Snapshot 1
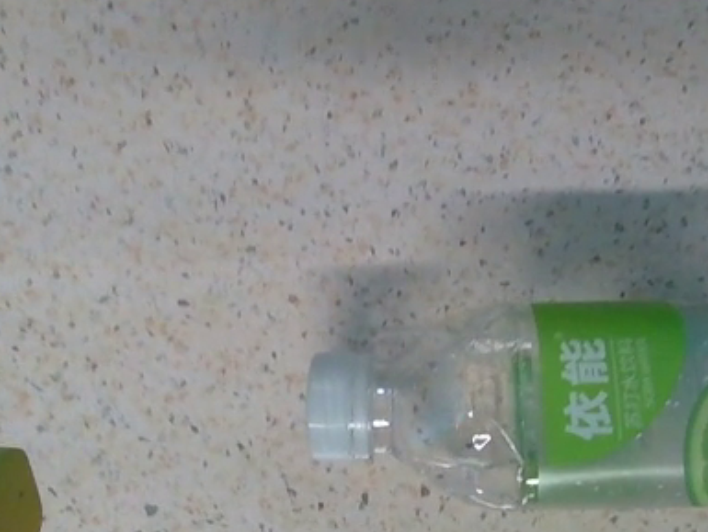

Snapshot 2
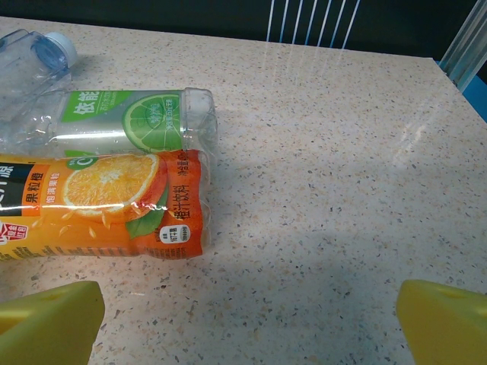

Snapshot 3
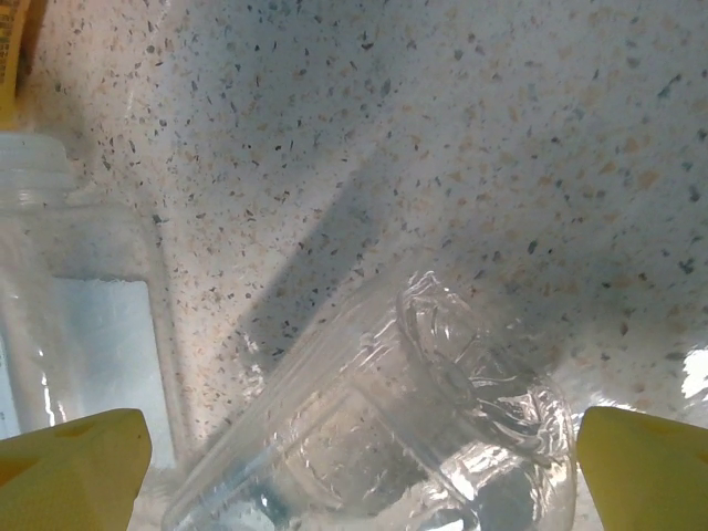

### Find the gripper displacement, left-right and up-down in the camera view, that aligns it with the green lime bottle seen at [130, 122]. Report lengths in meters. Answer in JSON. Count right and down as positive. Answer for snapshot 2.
{"right_m": -0.073, "down_m": -0.025}

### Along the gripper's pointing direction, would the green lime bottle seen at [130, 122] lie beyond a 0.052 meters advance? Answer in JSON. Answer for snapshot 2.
{"estimate": true}

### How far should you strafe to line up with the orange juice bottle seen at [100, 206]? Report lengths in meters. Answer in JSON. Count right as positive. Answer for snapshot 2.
{"right_m": -0.071}

